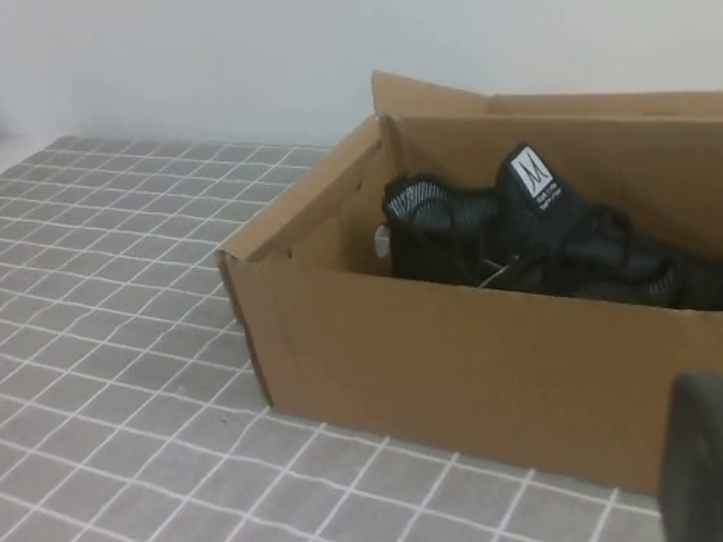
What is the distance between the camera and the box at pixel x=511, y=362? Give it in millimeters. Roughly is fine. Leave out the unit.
492
